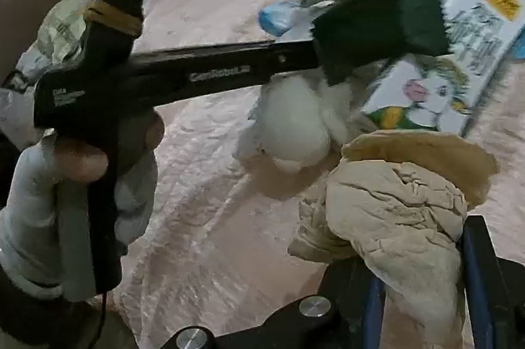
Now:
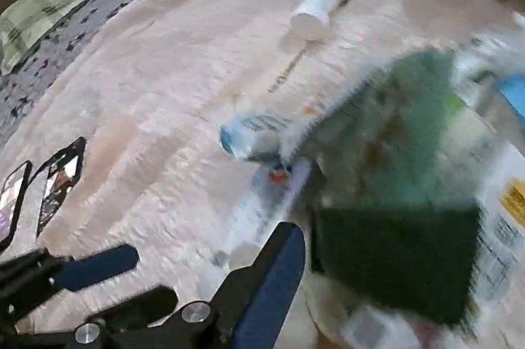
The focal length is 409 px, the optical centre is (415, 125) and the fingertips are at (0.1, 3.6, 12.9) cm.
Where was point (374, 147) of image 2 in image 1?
out of view
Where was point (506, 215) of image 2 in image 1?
[485, 4]
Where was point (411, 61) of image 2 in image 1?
out of view
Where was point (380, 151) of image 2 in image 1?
out of view
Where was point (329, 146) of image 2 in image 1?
out of view
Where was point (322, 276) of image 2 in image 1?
[335, 88]
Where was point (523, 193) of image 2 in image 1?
out of view
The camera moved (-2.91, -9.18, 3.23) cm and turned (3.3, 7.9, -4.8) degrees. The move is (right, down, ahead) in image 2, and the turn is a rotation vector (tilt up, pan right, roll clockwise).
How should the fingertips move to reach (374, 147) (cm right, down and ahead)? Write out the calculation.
Match in image 1: out of view, so can't triangulate
Estimated depth ≈ 18.0 cm
Right of the camera = (x - centre x) · depth / focal length = (374 - 415) · 18.0 / 409 = -1.8 cm
Down from the camera = (y - centre y) · depth / focal length = (147 - 125) · 18.0 / 409 = 1.0 cm
From the fingertips = (right, down, depth) - fingertips = (-1.8, 1.0, 18.0) - (0.1, 3.6, 12.9) = (-1.9, -2.6, 5.1) cm
Between the fingers? no
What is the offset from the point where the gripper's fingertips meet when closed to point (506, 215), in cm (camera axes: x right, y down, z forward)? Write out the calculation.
Match in image 1: (485, 4)
Lens distortion: small
Without the rotation = (485, 4) rotated by (-3.3, -7.9, 4.8) degrees = (436, 35)
Shift in y = 35 - 215 = -180 px
Pixels from centre = 35 - 125 = -90 px
Depth = (focal length · move down - pixels from centre · move ahead) / shift = (409 · (-9.18) - (-90) · 3.23) / (-180) = (-3754.62 - (-290.7)) / (-180) = -3463.92 / (-180) = 19.2 cm
Right of the camera ≈ 4.4 cm
Down from the camera ≈ 4.4 cm
From the fingertips = (right, down, depth) - fingertips = (4.4, 4.4, 19.2) - (0.1, 3.6, 12.9) = (4.3, 0.8, 6.3) cm
Between the fingers? no
